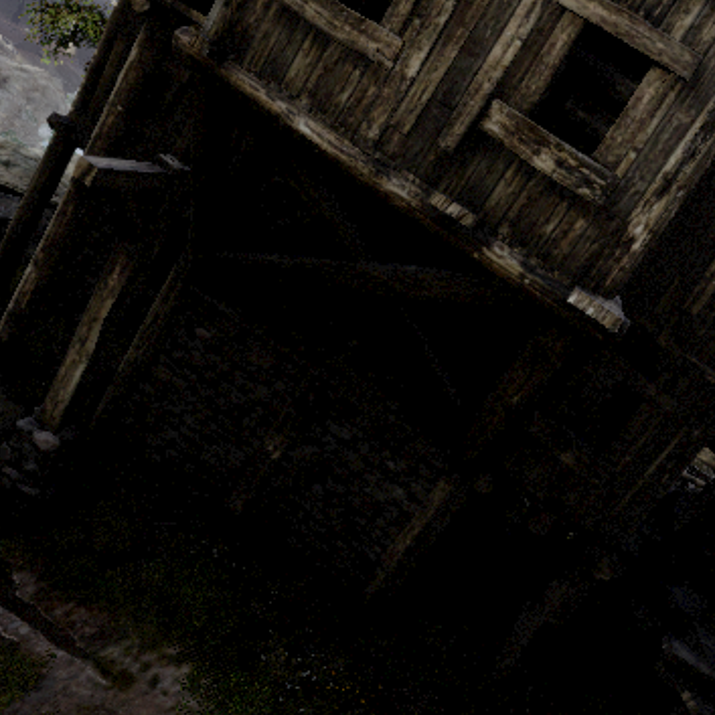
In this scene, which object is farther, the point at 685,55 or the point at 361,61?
the point at 361,61

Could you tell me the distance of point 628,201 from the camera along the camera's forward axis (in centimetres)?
591

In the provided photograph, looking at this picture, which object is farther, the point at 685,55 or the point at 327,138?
the point at 327,138

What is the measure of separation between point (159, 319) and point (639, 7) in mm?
7178

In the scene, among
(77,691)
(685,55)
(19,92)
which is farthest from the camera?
(19,92)

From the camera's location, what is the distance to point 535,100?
604cm

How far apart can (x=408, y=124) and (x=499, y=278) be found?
1.75m

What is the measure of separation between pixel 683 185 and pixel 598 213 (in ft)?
2.43

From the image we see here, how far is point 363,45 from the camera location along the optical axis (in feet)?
20.9

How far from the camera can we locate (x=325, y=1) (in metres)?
6.41

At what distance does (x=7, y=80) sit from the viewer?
4589 centimetres

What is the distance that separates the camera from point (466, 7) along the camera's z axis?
6115mm

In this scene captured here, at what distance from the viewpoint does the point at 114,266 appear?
7.27m

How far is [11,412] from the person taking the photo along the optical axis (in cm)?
944

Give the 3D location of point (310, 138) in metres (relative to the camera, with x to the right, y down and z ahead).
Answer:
(-0.44, -2.15, 6.58)

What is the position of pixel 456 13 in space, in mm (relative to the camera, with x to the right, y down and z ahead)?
(936, -3161, 6147)

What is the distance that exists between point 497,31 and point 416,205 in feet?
5.57

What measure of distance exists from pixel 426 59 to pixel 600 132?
30.7 feet

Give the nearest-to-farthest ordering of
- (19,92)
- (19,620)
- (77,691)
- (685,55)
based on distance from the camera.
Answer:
(685,55), (77,691), (19,620), (19,92)

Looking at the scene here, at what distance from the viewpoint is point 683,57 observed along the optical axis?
5607 millimetres

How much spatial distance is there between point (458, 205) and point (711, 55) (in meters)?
2.47

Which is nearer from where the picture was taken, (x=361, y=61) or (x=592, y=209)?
(x=592, y=209)

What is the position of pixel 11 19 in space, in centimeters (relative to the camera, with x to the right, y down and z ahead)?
(-3535, -3457, 6999)
